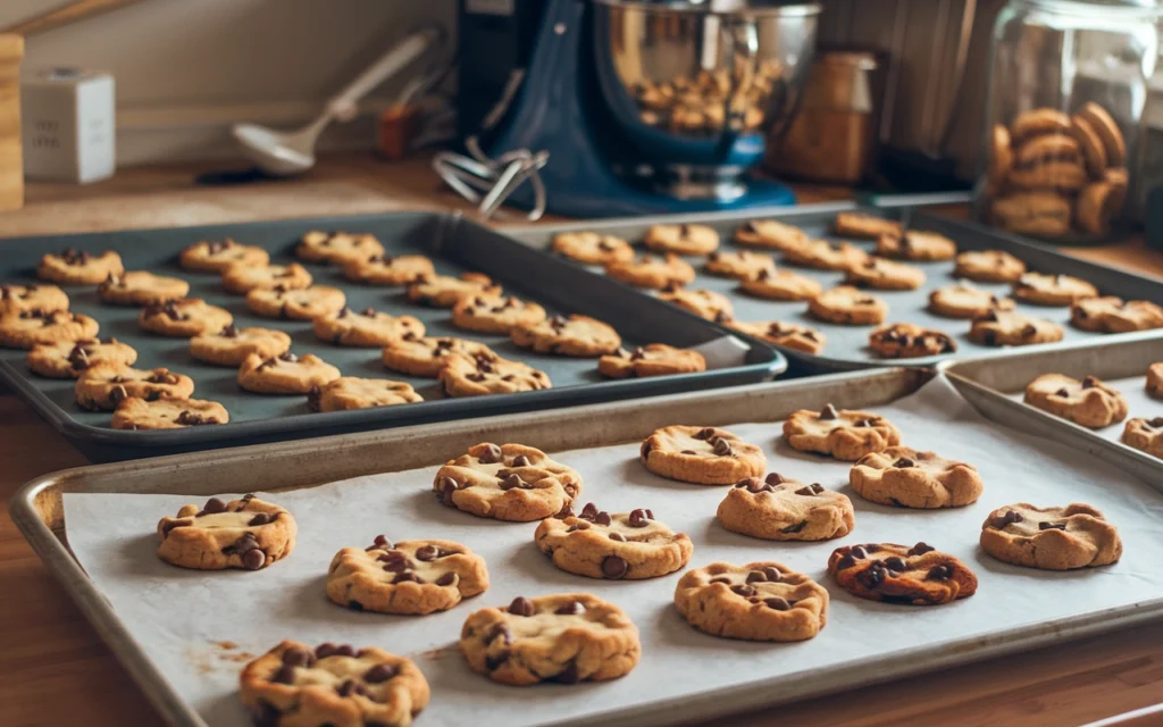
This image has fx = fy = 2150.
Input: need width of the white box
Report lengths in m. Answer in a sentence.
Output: The real width of the white box is roughly 0.10 meters.
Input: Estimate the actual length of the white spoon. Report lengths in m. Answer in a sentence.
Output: The overall length of the white spoon works out to 0.27 meters.
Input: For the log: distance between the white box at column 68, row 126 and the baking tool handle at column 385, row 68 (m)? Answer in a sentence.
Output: A string stretched from the white box at column 68, row 126 to the baking tool handle at column 385, row 68 would measure 0.43 meters.
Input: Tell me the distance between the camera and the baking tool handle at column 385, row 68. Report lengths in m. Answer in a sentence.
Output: The baking tool handle at column 385, row 68 lies at roughly 2.63 meters from the camera.
